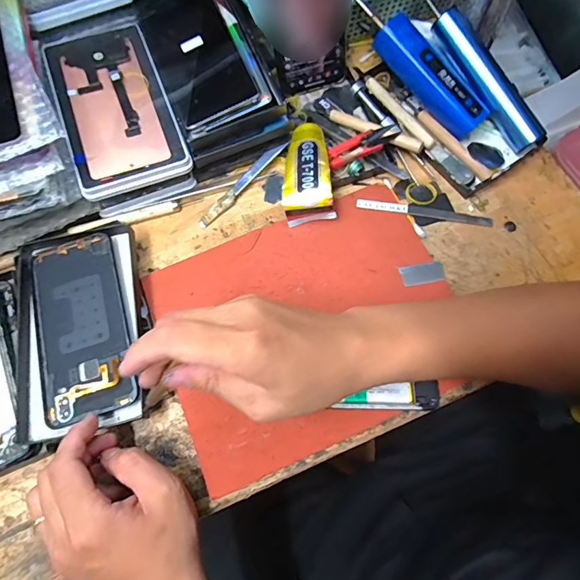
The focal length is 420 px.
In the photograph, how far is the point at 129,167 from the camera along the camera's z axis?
0.37 metres

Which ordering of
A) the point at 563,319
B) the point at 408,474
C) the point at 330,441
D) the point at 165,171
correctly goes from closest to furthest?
1. the point at 563,319
2. the point at 330,441
3. the point at 165,171
4. the point at 408,474

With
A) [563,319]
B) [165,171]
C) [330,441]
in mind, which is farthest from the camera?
[165,171]

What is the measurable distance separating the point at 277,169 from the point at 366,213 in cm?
10.4

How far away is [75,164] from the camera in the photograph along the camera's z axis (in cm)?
36.9

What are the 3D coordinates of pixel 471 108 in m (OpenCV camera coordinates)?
(0.173, -0.174, 0.396)

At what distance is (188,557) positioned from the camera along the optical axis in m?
0.28

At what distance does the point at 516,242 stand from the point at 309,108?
24.7 centimetres

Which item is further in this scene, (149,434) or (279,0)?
(279,0)

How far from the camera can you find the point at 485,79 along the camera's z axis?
15.68 inches

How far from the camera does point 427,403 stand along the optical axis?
0.33m

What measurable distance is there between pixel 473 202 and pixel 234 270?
24.0 cm

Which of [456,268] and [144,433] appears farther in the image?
[456,268]

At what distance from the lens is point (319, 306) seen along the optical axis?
0.37 meters

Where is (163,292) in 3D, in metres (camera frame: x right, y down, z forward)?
(-0.115, 0.002, 0.381)

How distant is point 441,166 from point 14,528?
480 millimetres

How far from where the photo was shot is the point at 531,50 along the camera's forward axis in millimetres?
577

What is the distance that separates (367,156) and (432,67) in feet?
0.32

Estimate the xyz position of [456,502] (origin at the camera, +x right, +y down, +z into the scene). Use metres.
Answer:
(0.171, 0.219, 0.430)

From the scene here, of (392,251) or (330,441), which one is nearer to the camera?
(330,441)

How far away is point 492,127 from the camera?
42.3 centimetres

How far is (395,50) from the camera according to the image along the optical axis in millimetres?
399

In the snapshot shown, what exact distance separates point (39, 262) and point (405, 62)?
0.39m
